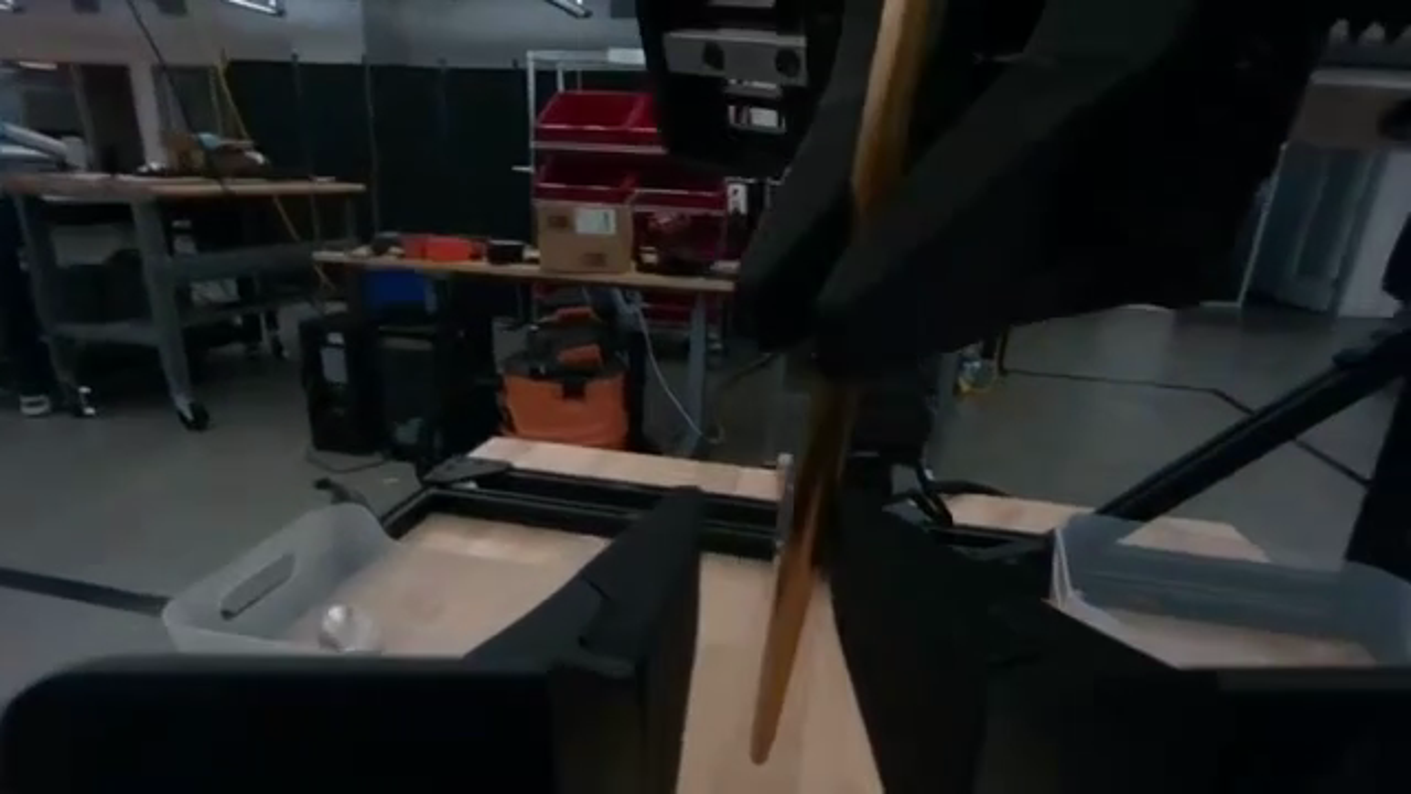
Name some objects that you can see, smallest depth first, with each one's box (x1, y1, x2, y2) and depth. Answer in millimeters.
1. clear plastic bin: [161, 505, 397, 653]; 398 mm
2. orange tool bag: [503, 307, 628, 450]; 2584 mm
3. cardboard box: [536, 201, 635, 273]; 2669 mm
4. black computer tower: [375, 322, 500, 468]; 2736 mm
5. black computer tower: [300, 313, 386, 454]; 2877 mm
6. red plastic bin: [534, 157, 637, 205]; 3998 mm

